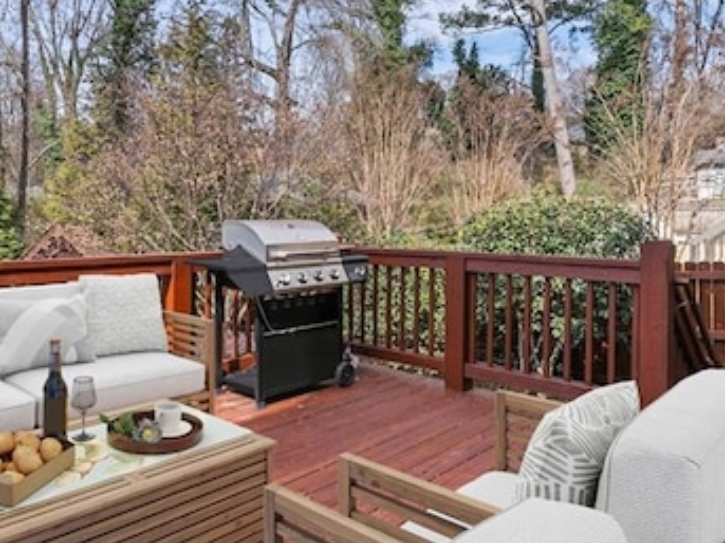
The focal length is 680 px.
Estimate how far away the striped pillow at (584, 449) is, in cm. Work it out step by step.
Endpoints: (625, 380), (565, 502)
True span ≈ 28.8 cm
Span in pixels = √((625 - 565)² + (502 - 380)²) = 136 px
Depth = focal length × true span / span in pixels = 680 × 28.8 / 136 = 144.0 cm
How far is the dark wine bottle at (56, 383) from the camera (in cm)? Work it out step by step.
Endpoints: (57, 338), (54, 437)
True span ≈ 33.8 cm
Span in pixels = √((57 - 54)² + (437 - 338)²) = 99 px
Depth = focal length × true span / span in pixels = 680 × 33.8 / 99 = 232.2 cm
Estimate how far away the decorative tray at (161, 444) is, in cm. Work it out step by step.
Endpoints: (106, 432), (202, 432)
True span ≈ 32.1 cm
Span in pixels = 202 - 106 = 96 px
Depth = focal length × true span / span in pixels = 680 × 32.1 / 96 = 227.4 cm
